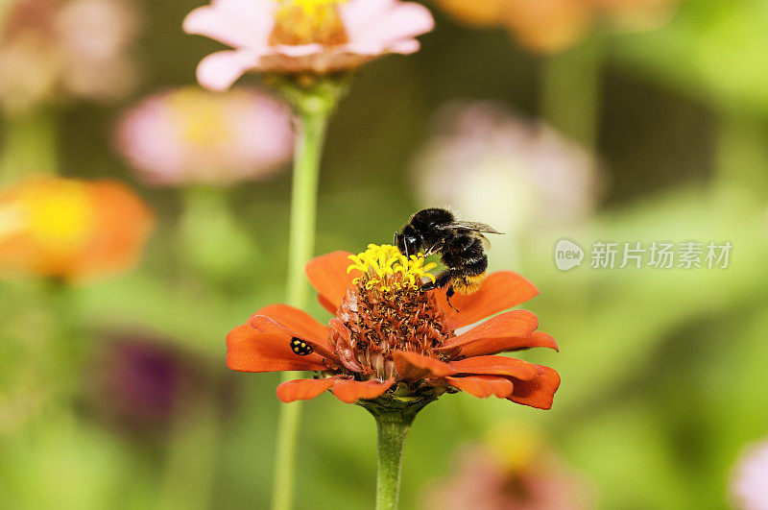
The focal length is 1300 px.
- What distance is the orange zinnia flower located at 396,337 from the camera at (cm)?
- 19.3 cm
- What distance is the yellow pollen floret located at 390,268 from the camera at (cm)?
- 19.9 cm
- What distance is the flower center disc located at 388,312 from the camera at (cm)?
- 19.5 cm
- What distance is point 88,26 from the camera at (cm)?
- 43.7 cm
